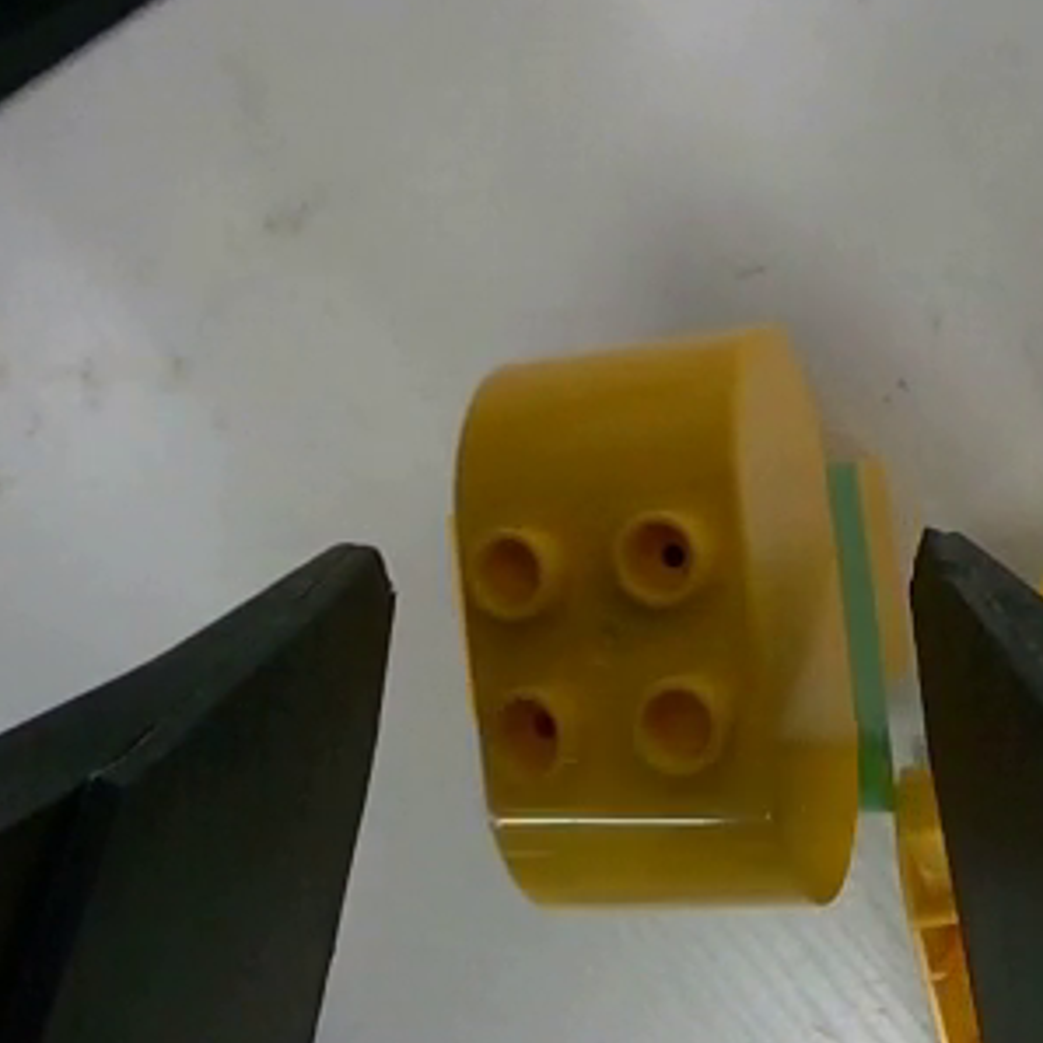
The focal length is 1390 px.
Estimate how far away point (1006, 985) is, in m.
0.11
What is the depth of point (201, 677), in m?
0.10
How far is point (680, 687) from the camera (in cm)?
13.1
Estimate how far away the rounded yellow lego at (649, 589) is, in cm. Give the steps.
True span ≈ 5.7 cm
Edges: (623, 352), (685, 902)
Span in pixels = sqrt((685 - 623)^2 + (902 - 352)^2) = 553 px
Depth = focal length * true span / span in pixels = 1390 * 5.7 / 553 = 14.3 cm
